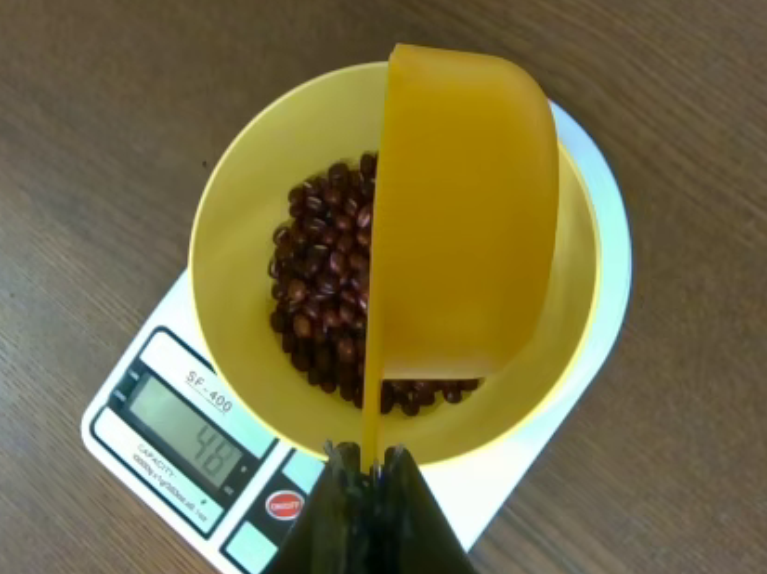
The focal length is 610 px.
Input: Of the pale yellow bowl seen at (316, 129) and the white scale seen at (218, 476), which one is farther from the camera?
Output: The white scale
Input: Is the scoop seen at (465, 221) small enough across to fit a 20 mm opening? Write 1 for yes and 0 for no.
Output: 0
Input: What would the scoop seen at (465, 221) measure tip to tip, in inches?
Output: 2.4 in
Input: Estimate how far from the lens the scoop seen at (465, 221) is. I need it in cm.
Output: 10.1 cm
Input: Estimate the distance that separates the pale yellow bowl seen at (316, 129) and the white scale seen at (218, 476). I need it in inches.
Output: 5.5 in
